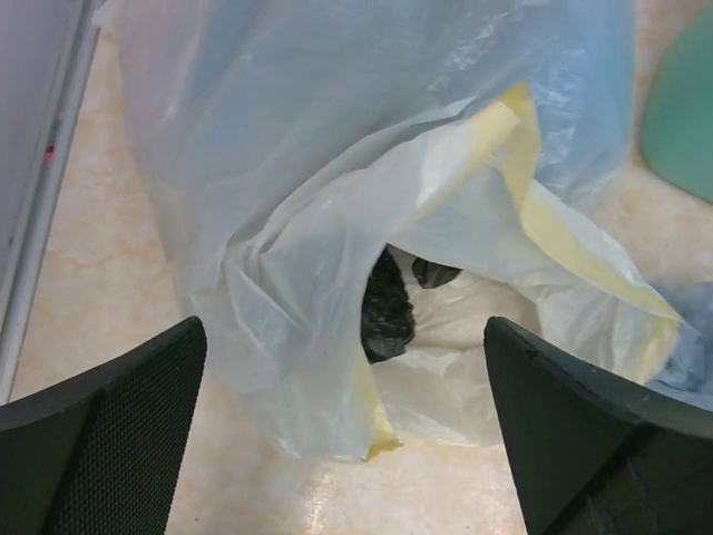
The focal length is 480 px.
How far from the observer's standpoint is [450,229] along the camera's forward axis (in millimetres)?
285

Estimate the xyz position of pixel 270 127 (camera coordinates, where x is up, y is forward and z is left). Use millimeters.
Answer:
(82, 281, 51)

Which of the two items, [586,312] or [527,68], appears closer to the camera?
[527,68]

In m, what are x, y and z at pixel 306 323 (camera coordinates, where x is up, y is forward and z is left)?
(-0.029, 0.247, 0.026)

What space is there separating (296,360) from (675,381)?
0.291 m

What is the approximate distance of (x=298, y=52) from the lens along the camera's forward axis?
0.917ft

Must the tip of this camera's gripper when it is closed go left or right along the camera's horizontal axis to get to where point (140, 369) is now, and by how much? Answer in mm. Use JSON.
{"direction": "left", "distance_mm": 42}

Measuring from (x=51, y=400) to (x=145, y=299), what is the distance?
1.222ft

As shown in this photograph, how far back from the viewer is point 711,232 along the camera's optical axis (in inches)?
18.88

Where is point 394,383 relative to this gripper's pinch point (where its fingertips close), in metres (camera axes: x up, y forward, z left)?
(-0.078, 0.257, -0.036)

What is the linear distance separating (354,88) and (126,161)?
0.879 feet

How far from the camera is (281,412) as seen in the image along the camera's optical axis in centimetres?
27.9

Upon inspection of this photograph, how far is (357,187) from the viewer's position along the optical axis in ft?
0.697

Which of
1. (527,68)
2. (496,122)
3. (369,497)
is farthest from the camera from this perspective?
(369,497)

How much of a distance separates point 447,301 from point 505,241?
16.3cm

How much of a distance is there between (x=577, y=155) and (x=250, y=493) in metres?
0.378

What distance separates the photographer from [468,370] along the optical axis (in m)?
0.404

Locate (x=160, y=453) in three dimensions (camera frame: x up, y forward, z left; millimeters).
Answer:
(-43, 110, 46)

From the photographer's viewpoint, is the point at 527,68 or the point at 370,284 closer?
the point at 527,68

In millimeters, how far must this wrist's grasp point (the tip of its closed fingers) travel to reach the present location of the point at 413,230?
145

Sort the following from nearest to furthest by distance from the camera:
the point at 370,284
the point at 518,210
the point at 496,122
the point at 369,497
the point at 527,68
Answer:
the point at 496,122, the point at 518,210, the point at 527,68, the point at 370,284, the point at 369,497

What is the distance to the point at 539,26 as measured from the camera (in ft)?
1.034

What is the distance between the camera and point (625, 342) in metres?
0.363

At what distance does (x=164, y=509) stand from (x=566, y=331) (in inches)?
14.01

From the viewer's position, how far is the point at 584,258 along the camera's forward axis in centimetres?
31.7

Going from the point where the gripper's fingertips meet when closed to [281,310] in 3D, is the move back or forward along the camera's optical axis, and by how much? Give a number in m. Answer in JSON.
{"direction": "forward", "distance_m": 0.099}
